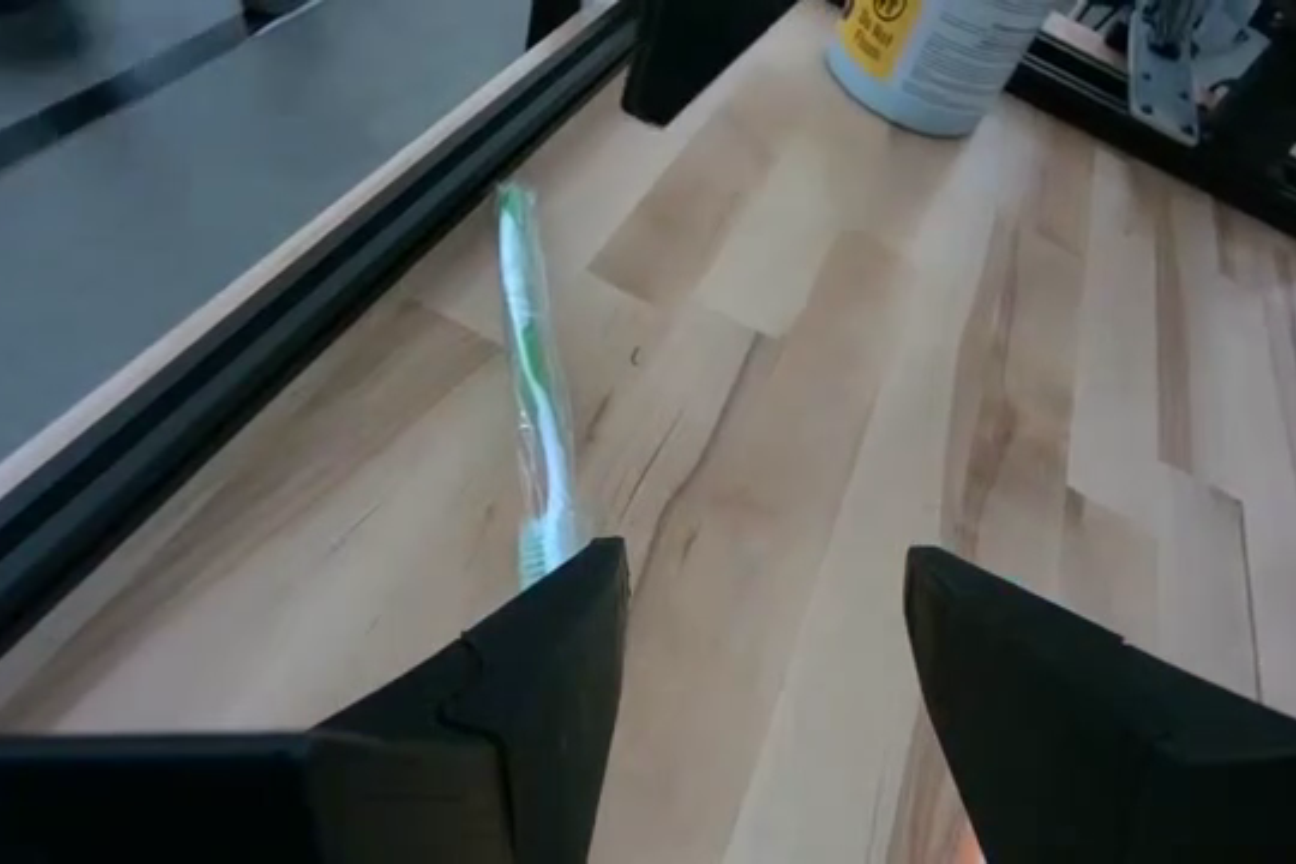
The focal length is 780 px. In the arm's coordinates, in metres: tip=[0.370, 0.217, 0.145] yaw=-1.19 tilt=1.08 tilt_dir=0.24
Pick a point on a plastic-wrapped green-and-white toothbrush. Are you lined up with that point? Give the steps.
Plastic-wrapped green-and-white toothbrush: at (555, 538)
Going straight down, the gripper lands at: (620, 822)
Gap right in the picture ≈ -0.027 m
Gap up in the picture ≈ 0.072 m
Picture right, in the arm's axes = (cos(yaw), sin(yaw)) = (cos(-1.19), sin(-1.19)) = (0.372, -0.928)
Picture up, in the arm's axes = (-sin(yaw), cos(yaw)) = (0.928, 0.372)
Move = gap right * picture right + gap up * picture up = -0.027 * (0.372, -0.928) + 0.072 * (0.928, 0.372) = (0.057, 0.052) m
New position = tip + move = (0.370, 0.217) + (0.057, 0.052) = (0.427, 0.269) m
Distance to move = sqrt(0.057^2 + 0.052^2) = 0.077 m
Lined up (within 0.02 m)? 0.077 >= 0.02, so no
